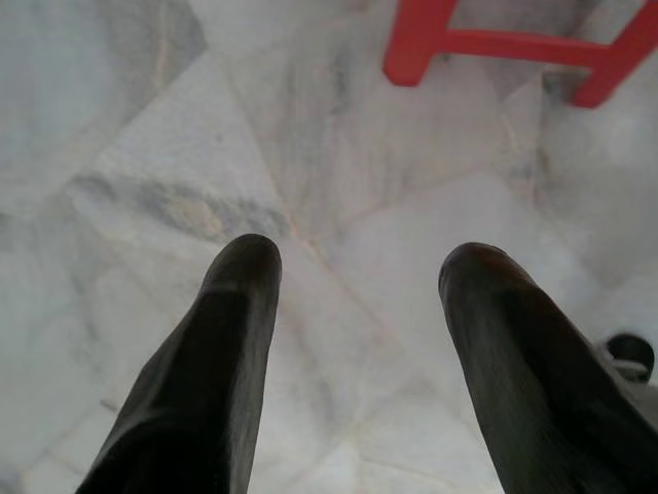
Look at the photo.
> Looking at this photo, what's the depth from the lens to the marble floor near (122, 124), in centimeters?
72.5 cm, roughly.
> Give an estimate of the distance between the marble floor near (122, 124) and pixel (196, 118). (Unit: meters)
Approximately 0.139 m.
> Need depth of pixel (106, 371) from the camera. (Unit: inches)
About 28.1 in.
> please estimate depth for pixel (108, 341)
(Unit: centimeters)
Its depth is about 71.2 cm.
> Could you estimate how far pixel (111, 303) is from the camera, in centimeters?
71.2 cm, roughly.
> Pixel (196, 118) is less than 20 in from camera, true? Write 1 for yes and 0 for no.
0
